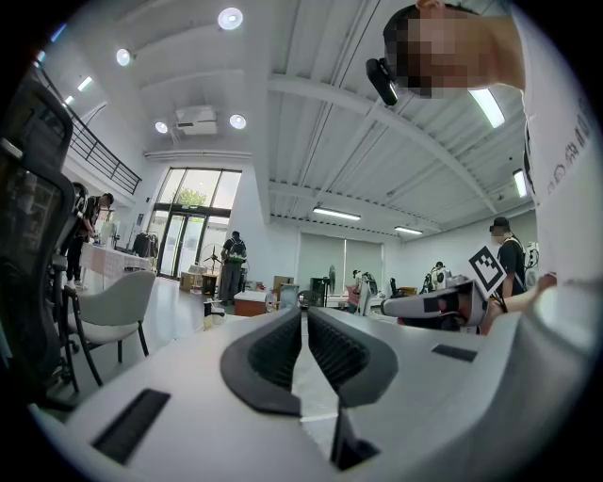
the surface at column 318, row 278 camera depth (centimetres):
423
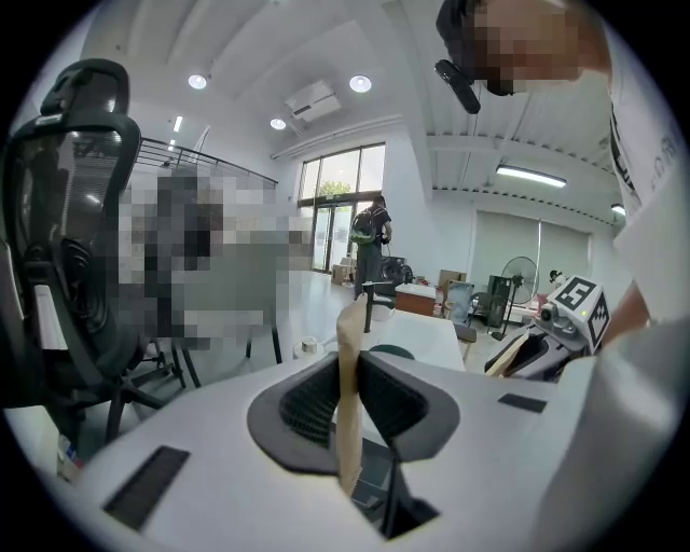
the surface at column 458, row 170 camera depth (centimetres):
233
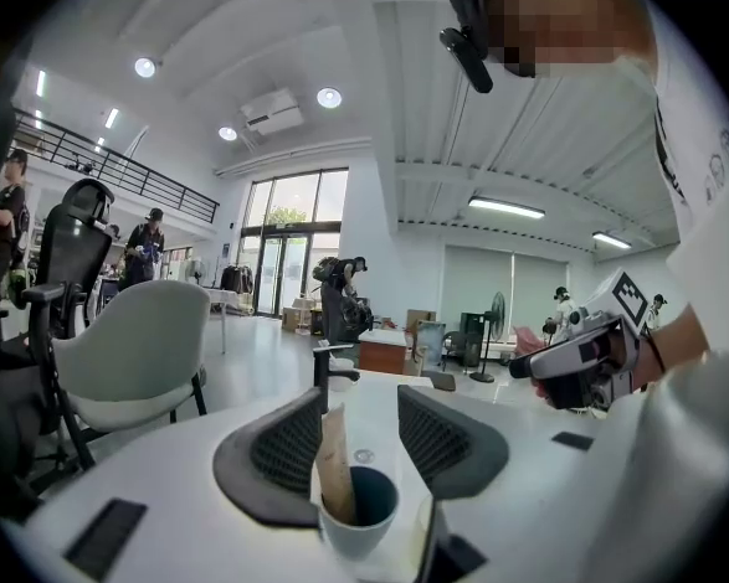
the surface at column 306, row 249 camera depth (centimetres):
460
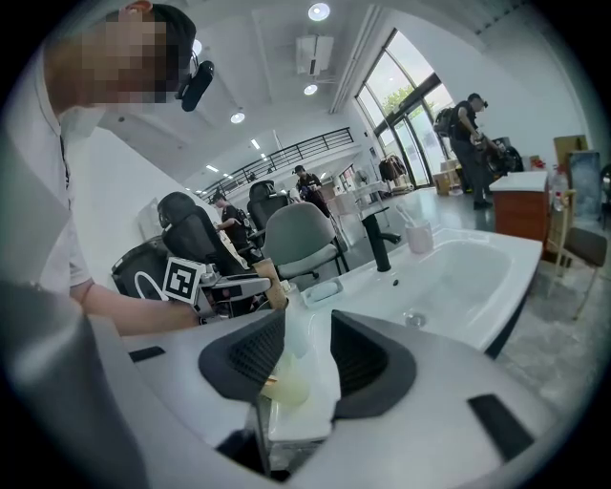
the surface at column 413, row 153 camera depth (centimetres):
335
